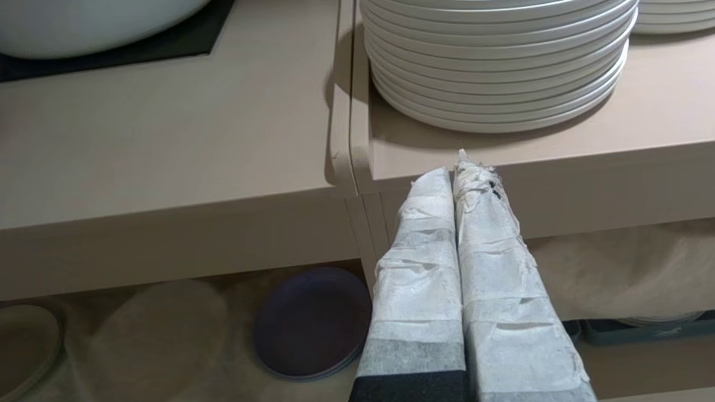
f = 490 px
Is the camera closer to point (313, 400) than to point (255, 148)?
no
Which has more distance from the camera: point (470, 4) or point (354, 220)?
point (354, 220)
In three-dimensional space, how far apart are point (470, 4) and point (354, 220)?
19.2 cm
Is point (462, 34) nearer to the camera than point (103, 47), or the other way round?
point (462, 34)
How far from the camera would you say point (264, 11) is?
66.3 cm
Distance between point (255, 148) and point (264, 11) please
29.9 cm
